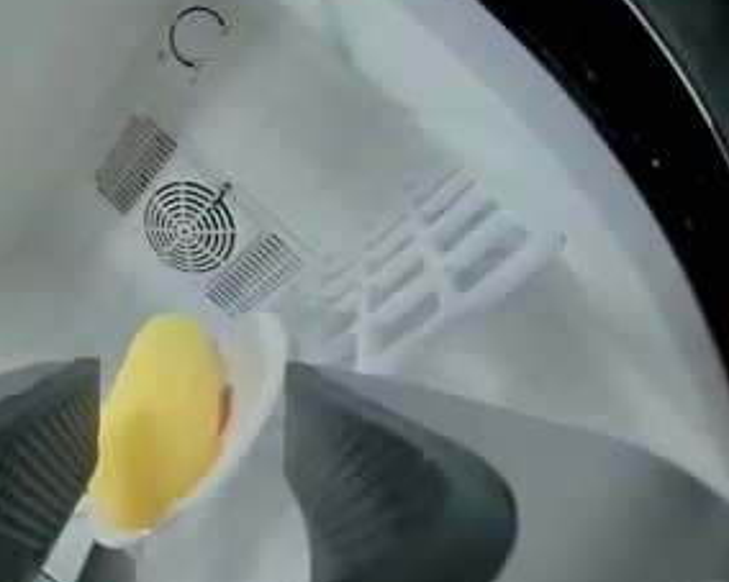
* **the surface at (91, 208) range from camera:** 11.2 in
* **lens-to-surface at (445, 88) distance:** 3.3 in
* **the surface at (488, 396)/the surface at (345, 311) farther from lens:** the surface at (488, 396)
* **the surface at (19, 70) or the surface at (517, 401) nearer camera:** the surface at (19, 70)
